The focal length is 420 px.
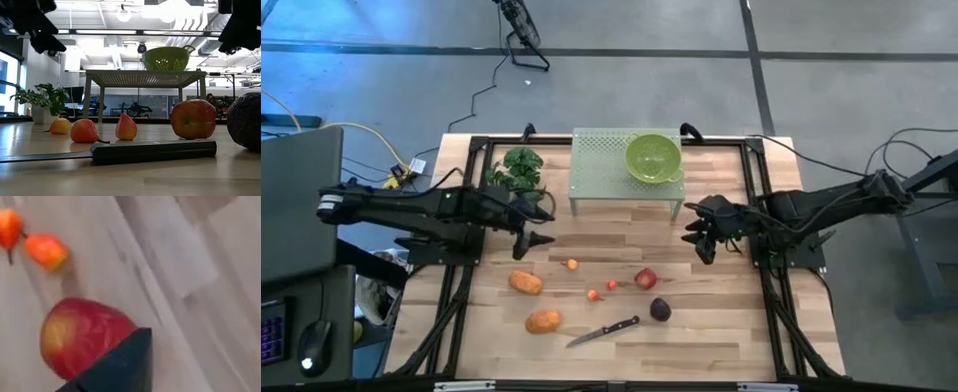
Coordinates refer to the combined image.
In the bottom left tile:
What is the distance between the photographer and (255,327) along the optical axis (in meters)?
0.282

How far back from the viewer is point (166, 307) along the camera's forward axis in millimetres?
313

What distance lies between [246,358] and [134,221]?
0.146m

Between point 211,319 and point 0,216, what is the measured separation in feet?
0.678

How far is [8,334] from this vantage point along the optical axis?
363 mm

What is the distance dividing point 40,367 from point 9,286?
0.273ft

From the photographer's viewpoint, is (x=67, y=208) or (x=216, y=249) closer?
(x=216, y=249)

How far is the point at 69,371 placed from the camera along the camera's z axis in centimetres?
27.0

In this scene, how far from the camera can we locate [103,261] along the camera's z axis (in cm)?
34.9

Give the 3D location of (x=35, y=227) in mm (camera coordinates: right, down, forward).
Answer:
(-84, -61, 389)

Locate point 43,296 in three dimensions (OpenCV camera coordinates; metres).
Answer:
(-0.071, 0.001, 0.361)

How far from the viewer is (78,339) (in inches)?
10.55

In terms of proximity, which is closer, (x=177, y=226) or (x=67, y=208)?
(x=177, y=226)

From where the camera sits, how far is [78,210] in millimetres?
377

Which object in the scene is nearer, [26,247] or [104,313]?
[104,313]

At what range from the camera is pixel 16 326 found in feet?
1.188
